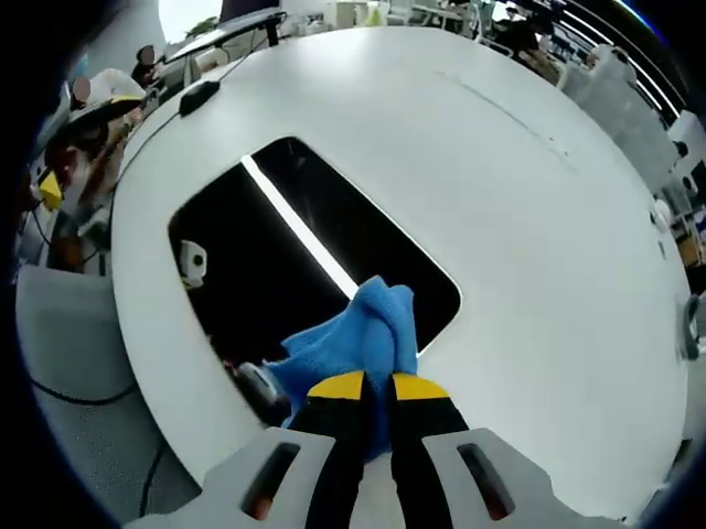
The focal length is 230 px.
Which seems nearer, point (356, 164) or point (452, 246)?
point (452, 246)

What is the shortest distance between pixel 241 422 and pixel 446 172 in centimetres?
26.2

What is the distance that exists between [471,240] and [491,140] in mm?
157

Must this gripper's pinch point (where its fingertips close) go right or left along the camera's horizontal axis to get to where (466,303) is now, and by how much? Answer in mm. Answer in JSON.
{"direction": "right", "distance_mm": 58}

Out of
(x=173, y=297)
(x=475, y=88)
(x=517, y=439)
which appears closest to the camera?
(x=517, y=439)

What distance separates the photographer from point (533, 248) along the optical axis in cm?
17.0

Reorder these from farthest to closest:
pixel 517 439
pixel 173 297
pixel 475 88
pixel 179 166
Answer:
1. pixel 475 88
2. pixel 179 166
3. pixel 173 297
4. pixel 517 439

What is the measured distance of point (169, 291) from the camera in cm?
14.5

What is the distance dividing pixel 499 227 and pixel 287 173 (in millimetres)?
188

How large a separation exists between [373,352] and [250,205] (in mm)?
147

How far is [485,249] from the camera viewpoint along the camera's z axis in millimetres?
166

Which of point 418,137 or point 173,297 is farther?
point 418,137

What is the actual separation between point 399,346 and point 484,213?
0.454 ft

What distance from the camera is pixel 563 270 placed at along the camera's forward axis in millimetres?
164

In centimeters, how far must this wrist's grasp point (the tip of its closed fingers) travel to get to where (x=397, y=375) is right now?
2.4

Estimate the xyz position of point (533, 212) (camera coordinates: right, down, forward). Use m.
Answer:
(0.166, -0.057, 0.184)

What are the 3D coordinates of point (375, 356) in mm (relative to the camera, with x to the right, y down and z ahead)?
(4, 44, 112)

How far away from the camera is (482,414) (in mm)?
124

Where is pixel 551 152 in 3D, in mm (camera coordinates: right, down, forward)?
(272, -173, 231)

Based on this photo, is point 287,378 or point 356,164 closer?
point 287,378

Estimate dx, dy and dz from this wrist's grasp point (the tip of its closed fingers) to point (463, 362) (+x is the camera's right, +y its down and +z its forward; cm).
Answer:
(5.3, 0.7, 1.0)

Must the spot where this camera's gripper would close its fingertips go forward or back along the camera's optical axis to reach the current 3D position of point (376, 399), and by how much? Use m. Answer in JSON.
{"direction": "back", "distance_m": 0.026}

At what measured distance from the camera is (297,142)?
0.196 m

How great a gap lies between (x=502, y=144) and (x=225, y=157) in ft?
1.047

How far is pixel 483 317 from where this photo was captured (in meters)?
0.148

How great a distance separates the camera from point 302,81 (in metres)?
0.260

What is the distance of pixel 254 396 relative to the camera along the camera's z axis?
0.397ft
